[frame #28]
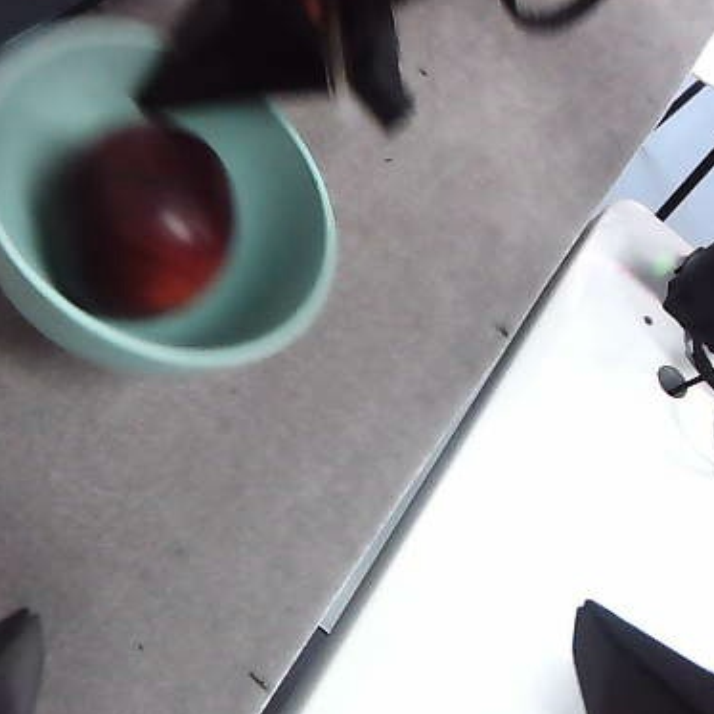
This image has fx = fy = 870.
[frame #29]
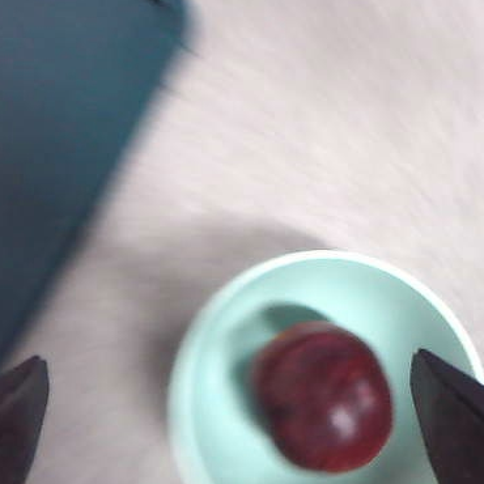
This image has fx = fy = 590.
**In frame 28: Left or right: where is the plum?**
Left

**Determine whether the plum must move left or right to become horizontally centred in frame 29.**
Left

